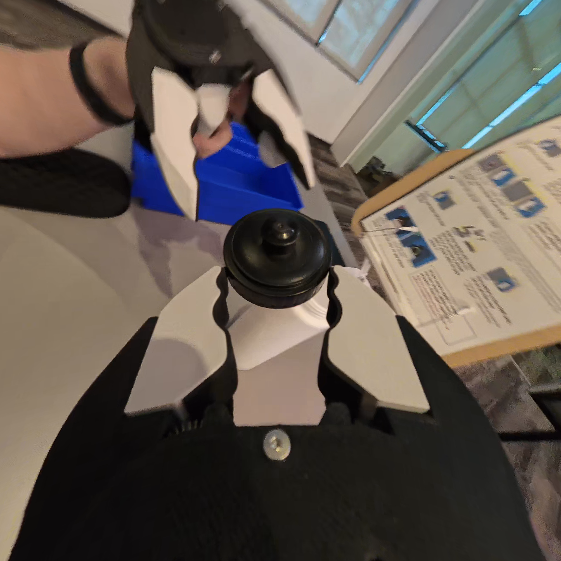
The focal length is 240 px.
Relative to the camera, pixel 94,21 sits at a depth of 1.86 metres.
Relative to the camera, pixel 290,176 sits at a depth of 0.52 metres.
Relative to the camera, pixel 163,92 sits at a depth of 0.15 metres.
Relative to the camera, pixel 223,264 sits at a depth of 0.43 metres.
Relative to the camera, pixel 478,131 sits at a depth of 4.13 metres.
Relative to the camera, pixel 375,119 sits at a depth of 2.88 metres.
